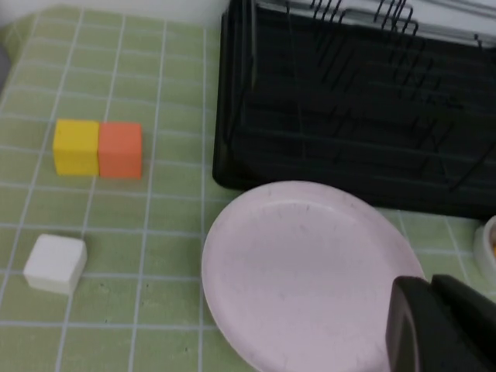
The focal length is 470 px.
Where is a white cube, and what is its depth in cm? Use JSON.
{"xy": [54, 264], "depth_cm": 34.3}
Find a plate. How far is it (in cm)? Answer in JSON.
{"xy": [302, 271], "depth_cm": 40.7}
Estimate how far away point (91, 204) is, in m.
0.412
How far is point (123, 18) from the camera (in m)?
0.586
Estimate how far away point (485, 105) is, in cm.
58.1
